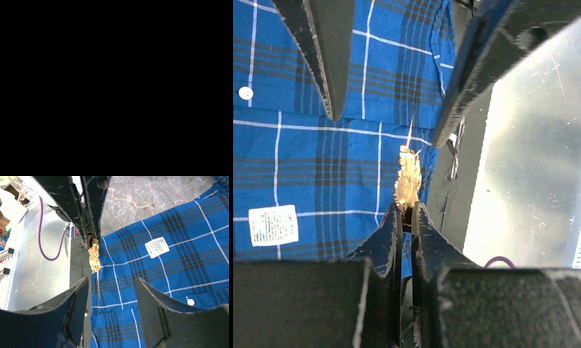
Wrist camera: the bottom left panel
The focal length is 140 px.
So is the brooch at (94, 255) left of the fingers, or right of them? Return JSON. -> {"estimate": "left"}
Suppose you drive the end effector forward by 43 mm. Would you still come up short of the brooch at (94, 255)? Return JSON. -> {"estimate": false}
